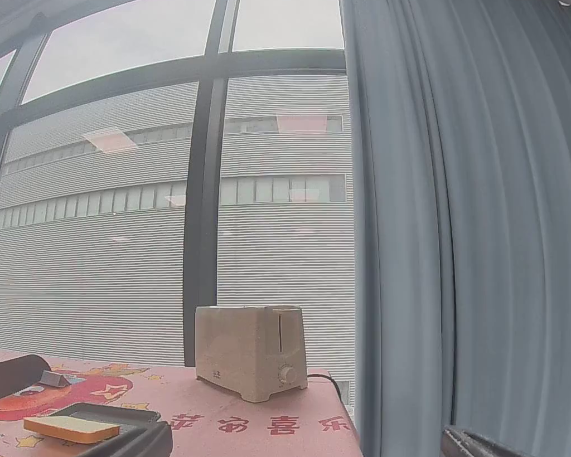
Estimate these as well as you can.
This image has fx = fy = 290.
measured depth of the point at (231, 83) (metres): 1.260
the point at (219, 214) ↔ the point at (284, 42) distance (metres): 0.880
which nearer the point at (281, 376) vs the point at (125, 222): point at (281, 376)
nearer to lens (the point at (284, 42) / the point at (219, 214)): point at (219, 214)
